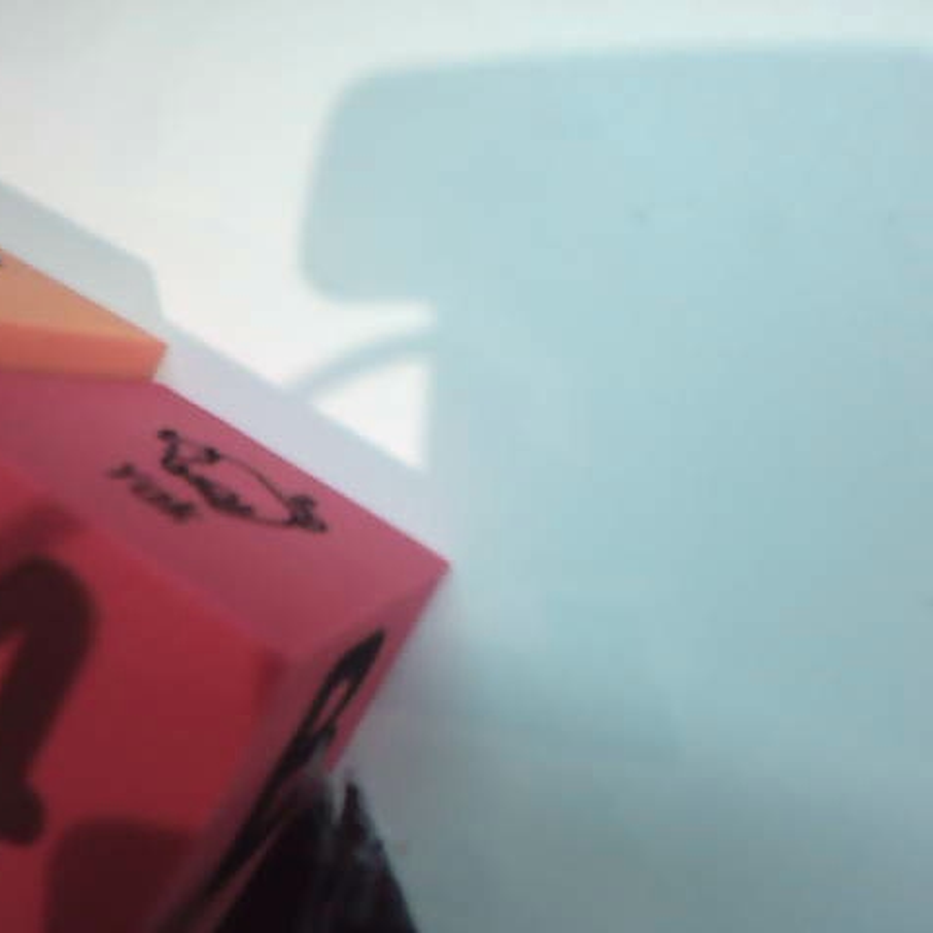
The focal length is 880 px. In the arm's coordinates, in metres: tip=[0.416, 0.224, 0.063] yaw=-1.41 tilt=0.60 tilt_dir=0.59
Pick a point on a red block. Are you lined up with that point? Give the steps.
Red block: at (88, 626)
Going straight down, the gripper lands at: (405, 735)
Gap right in the picture ≈ -0.011 m
Gap up in the picture ≈ 0.023 m
Picture right, in the arm's axes = (cos(yaw), sin(yaw)) = (cos(-1.41), sin(-1.41)) = (0.160, -0.987)
Picture up, in the arm's axes = (-sin(yaw), cos(yaw)) = (0.987, 0.160)
Move = gap right · picture right + gap up · picture up = -0.011 · (0.160, -0.987) + 0.023 · (0.987, 0.160) = (0.021, 0.015) m
New position = tip + move = (0.416, 0.224) + (0.021, 0.015) = (0.437, 0.239) m
Distance to move = √(0.021² + 0.015²) = 0.026 m
Lined up (within 0.02 m)? 0.026 ≥ 0.02, so no
